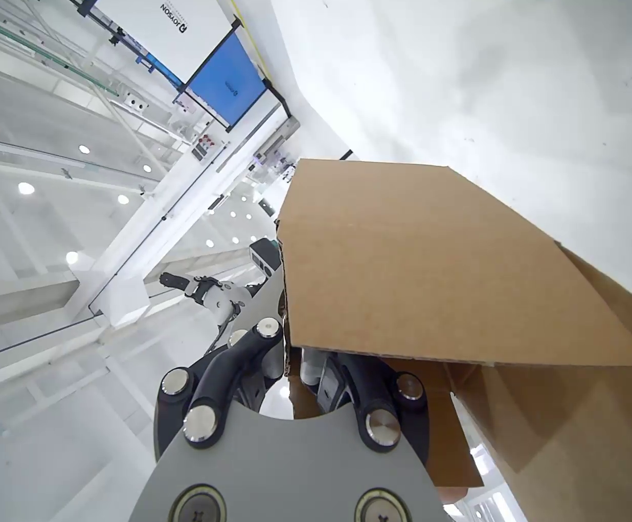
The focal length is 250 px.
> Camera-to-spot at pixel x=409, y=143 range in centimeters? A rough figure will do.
35
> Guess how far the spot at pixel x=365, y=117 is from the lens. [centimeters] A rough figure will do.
41
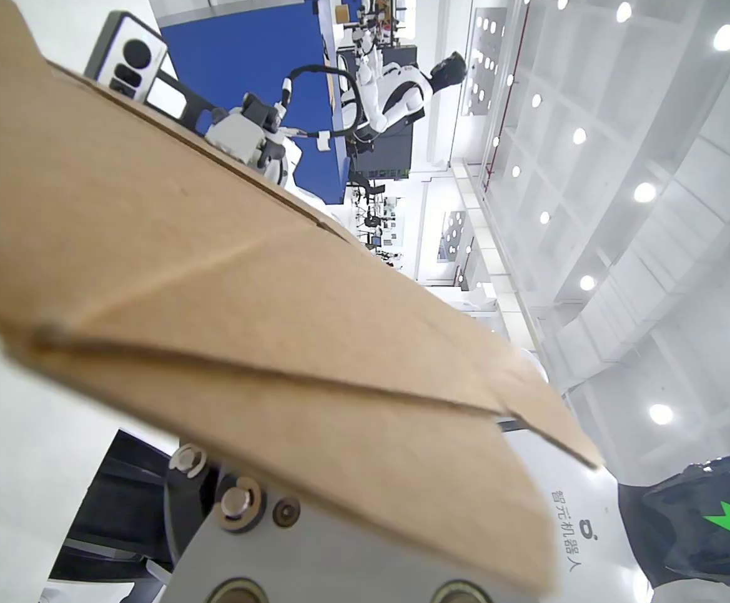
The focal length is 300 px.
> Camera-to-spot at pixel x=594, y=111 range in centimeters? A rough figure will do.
499
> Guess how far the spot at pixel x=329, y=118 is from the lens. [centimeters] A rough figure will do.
95
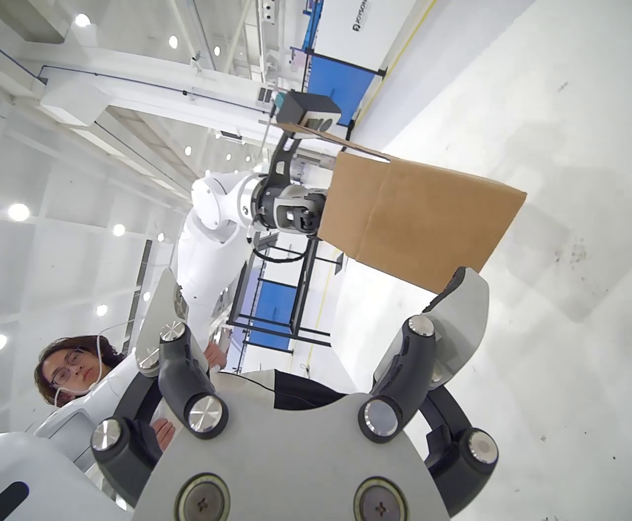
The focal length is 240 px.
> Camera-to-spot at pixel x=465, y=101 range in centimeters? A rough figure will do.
34
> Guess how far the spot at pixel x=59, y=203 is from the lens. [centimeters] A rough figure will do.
318
